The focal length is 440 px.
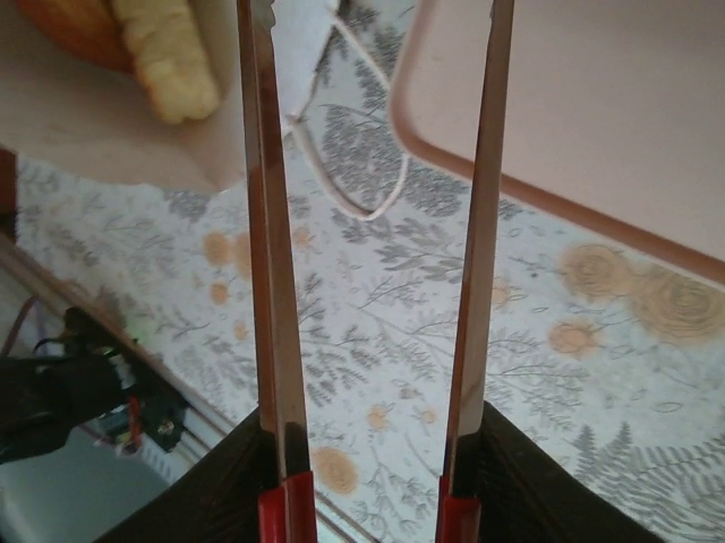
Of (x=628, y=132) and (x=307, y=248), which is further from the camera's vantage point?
(x=307, y=248)

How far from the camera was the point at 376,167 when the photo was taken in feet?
0.910

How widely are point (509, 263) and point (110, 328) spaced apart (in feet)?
1.385

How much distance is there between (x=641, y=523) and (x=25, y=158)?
2.160 feet

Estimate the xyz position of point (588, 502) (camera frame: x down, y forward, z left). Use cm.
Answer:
(2.9, 5.5, -2.8)

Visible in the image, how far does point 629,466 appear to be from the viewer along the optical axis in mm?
234

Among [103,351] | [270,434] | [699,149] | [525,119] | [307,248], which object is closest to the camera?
[270,434]

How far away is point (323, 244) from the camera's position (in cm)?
30.9

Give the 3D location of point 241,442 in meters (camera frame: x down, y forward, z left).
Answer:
(0.028, 0.073, 0.020)

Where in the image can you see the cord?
(365, 214)

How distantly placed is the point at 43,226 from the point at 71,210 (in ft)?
0.234

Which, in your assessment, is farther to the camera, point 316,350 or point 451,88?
point 316,350

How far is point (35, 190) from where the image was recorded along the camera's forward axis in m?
0.503

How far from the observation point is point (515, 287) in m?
0.247

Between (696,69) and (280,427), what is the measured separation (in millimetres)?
223

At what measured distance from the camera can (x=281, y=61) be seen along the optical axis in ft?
0.968

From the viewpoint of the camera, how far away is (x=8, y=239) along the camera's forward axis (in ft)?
1.847

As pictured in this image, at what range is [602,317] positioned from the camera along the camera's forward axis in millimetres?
227
